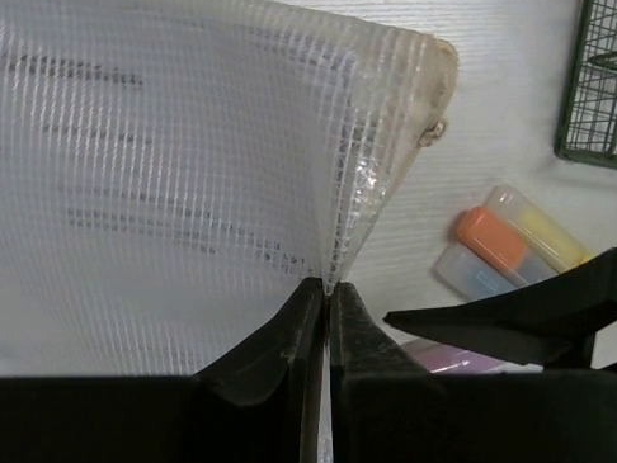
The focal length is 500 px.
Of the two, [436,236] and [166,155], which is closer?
[166,155]

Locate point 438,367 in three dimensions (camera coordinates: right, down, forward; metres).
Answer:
(0.082, 0.085, 0.306)

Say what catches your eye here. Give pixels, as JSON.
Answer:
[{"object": "clear mesh pouch", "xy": [154, 165]}]

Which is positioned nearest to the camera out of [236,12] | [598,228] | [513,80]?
[236,12]

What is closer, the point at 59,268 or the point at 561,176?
the point at 59,268

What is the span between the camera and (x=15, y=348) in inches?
10.52

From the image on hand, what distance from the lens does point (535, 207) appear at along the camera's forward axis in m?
0.30

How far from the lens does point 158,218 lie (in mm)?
257

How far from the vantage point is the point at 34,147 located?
0.835 ft

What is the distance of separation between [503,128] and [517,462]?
0.989 ft

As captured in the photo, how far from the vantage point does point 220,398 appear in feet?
0.14

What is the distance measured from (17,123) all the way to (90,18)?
0.06 metres

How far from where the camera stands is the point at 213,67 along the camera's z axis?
249mm

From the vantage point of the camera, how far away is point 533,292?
18.5 centimetres

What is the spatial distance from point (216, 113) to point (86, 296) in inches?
4.54

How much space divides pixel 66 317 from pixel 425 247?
203 millimetres

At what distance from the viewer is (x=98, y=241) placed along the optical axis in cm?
26.0

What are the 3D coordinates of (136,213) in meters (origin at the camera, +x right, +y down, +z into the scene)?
(-0.086, -0.009, 0.258)
